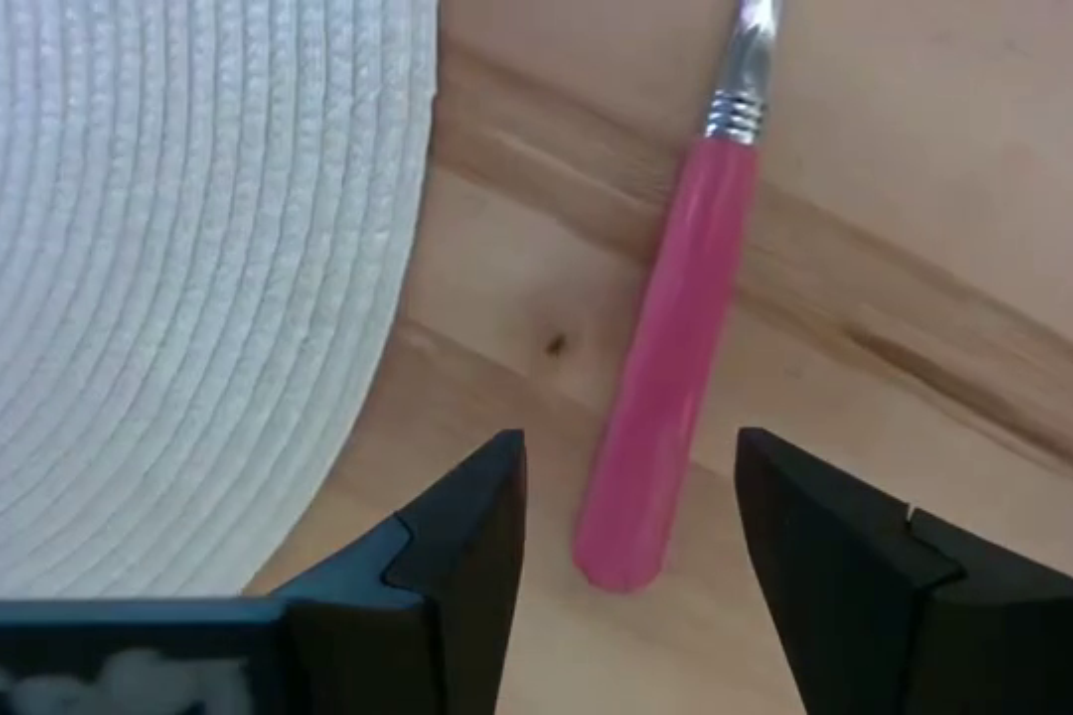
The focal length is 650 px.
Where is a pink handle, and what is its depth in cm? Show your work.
Pixel: (666, 340)
Endpoints: (649, 284), (728, 304)
Apparent span = sqrt((728 - 649)^2 + (304 - 284)^2) = 81 px
True span ≈ 1.6 cm
Distance from the camera = focal length * true span / apparent span = 650 * 1.6 / 81 = 12.8 cm
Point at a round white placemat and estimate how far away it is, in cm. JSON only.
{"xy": [171, 259], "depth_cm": 13.6}
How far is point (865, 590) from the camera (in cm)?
6.9
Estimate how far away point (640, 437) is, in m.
0.132
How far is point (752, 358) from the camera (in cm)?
13.3
